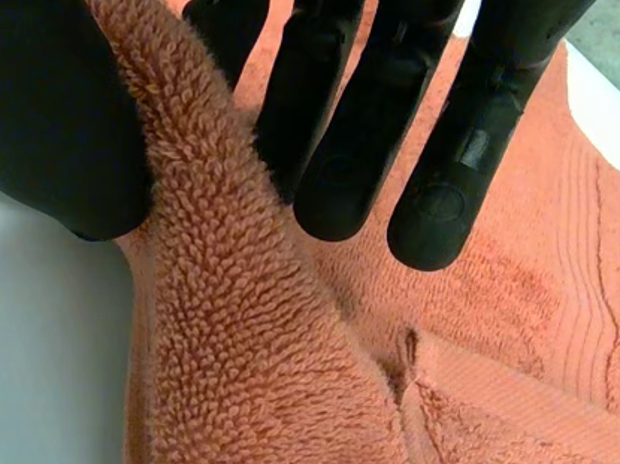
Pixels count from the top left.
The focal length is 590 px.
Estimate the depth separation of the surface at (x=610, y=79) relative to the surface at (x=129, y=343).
It's 0.476 m farther away.

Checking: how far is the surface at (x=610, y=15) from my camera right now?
Approximately 0.594 m.

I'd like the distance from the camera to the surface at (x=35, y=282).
Estimated at 0.130 m.

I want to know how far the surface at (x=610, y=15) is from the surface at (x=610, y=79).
Close to 0.059 m.

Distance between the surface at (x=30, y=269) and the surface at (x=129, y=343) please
~0.029 m

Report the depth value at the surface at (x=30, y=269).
About 0.131 m from the camera.

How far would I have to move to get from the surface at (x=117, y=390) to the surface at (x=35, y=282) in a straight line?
0.031 m

